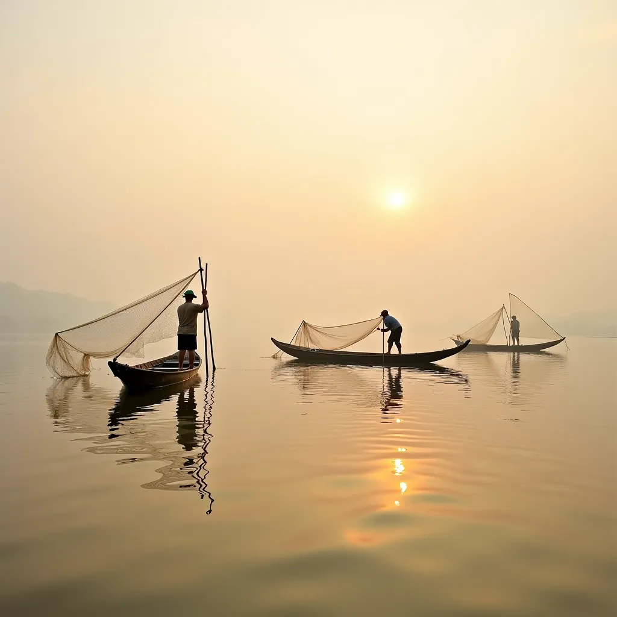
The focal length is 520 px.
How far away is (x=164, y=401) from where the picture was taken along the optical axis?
15109mm

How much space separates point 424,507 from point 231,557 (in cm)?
247

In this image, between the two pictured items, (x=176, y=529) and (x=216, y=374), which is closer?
(x=176, y=529)

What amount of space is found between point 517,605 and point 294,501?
2.90m

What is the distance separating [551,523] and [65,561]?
4865 millimetres

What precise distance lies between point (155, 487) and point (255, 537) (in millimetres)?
2178

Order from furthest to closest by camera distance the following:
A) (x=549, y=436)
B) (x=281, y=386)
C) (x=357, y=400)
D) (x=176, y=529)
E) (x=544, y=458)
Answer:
1. (x=281, y=386)
2. (x=357, y=400)
3. (x=549, y=436)
4. (x=544, y=458)
5. (x=176, y=529)

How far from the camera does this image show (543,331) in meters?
50.2

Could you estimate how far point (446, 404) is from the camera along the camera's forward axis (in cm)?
1459

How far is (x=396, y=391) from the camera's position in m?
17.5

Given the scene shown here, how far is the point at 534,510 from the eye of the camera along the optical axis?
597 cm

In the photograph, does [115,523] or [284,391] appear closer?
[115,523]

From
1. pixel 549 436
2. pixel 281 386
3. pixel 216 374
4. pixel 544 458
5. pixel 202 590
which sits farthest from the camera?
pixel 216 374

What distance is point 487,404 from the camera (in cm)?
1454

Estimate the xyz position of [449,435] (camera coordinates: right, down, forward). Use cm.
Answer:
(278, 251, 1026)

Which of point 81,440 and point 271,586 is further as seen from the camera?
point 81,440

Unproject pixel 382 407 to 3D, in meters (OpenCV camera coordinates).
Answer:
(1.99, 2.65, 13.88)

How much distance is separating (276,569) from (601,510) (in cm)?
405

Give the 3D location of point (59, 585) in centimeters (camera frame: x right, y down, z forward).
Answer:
(-200, 223, 417)

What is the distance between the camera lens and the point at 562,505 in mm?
6203

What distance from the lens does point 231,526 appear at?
5.39 metres

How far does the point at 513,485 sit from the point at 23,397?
1491 centimetres

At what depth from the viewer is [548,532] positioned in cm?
532
